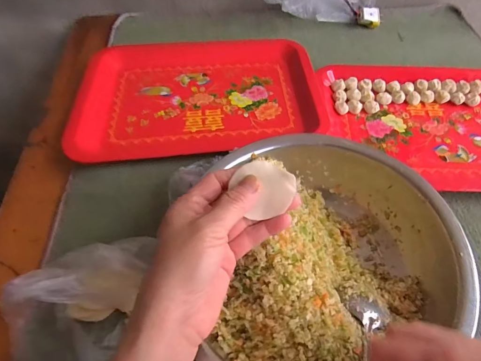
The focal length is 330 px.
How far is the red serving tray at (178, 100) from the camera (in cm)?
54.8
